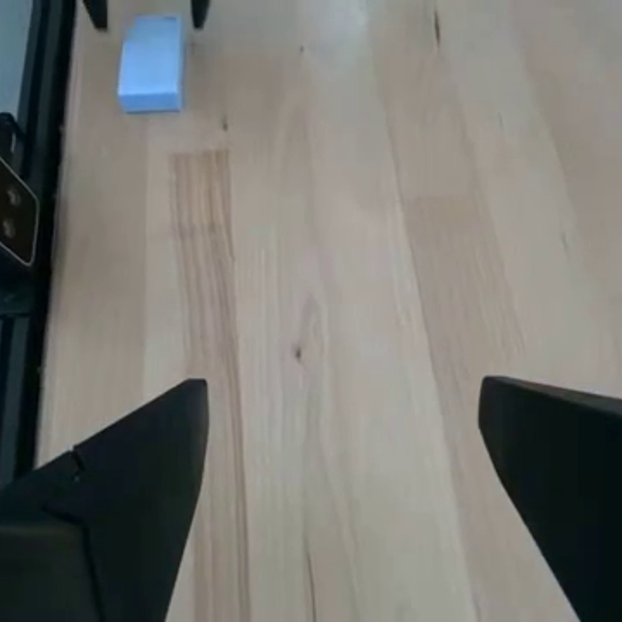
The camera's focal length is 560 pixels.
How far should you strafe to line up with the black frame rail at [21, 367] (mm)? 146 mm to the left
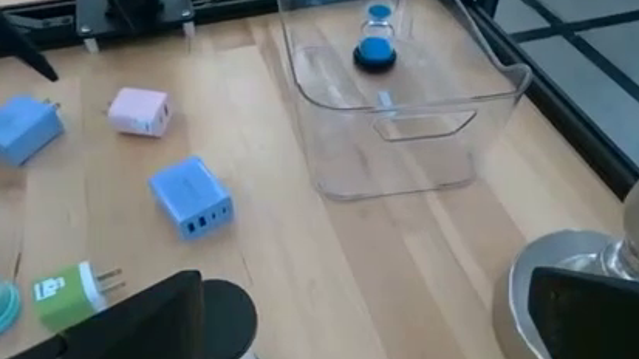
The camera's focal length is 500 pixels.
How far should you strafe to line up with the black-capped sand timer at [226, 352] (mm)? 57 mm to the left
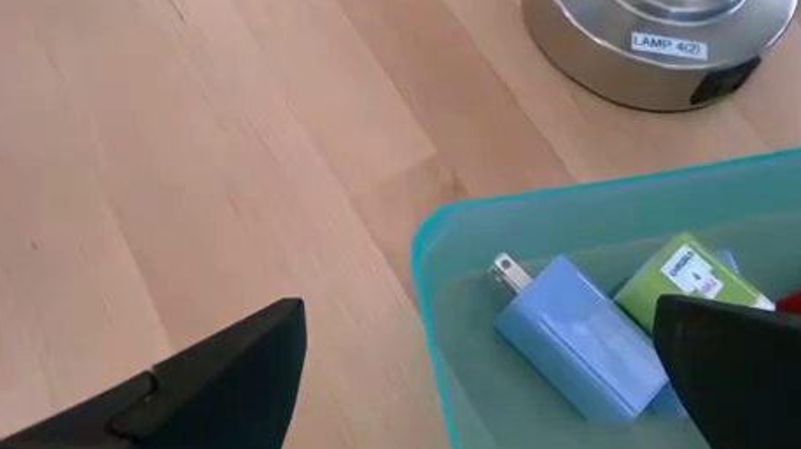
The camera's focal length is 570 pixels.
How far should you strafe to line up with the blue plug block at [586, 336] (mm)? 40 mm to the right
